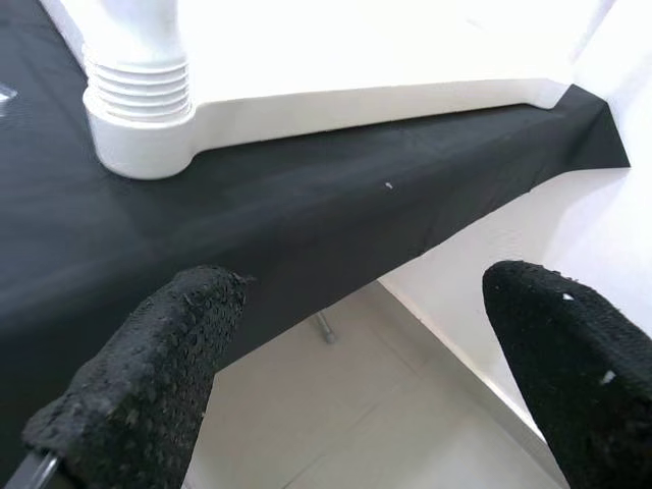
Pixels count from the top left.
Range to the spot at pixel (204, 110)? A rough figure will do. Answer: 23 cm
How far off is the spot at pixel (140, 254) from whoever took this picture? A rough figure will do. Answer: 20 cm
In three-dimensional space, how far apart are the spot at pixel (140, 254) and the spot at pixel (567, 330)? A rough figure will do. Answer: 18 cm
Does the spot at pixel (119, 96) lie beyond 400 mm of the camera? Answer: no
